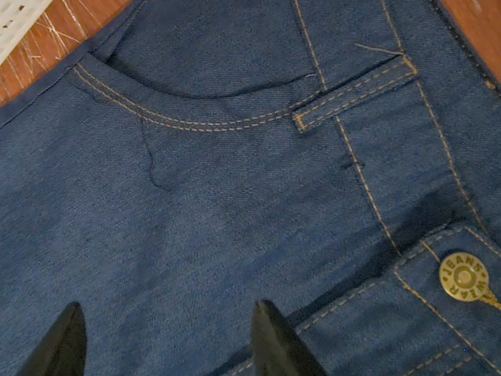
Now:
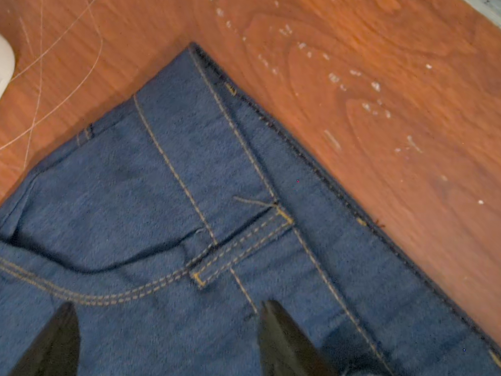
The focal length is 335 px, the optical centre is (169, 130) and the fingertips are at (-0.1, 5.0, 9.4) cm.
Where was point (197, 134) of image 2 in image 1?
out of view
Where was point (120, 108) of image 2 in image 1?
out of view
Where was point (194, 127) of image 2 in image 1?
out of view
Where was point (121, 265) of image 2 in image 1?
[222, 97]
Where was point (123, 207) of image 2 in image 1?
[236, 36]
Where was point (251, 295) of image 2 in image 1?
[354, 145]
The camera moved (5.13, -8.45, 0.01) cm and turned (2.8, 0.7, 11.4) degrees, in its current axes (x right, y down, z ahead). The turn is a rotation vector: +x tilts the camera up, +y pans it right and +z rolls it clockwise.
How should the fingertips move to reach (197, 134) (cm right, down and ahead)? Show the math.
Same point in image 1: out of view, so can't triangulate
Depth by eye ≈ 17.9 cm
Right of the camera = (x − centre x) × depth ÷ focal length = (197 − 169) × 17.9 ÷ 335 = 1.5 cm
Down from the camera = (y − centre y) × depth ÷ focal length = (134 − 130) × 17.9 ÷ 335 = 0.2 cm
From the fingertips = (right, down, depth) − fingertips = (1.5, 0.2, 17.9) − (-0.1, 5.0, 9.4) = (1.6, -4.8, 8.5) cm
Between the fingers? no
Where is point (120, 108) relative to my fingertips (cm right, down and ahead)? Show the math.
Same point in image 1: out of view, so can't triangulate
Depth by eye ≈ 18.7 cm
Right of the camera = (x − centre x) × depth ÷ focal length = (120 − 169) × 18.7 ÷ 335 = -2.7 cm
Down from the camera = (y − centre y) × depth ÷ focal length = (108 − 130) × 18.7 ÷ 335 = -1.2 cm
From the fingertips = (right, down, depth) − fingertips = (-2.7, -1.2, 18.7) − (-0.1, 5.0, 9.4) = (-2.6, -6.2, 9.3) cm
Between the fingers? no
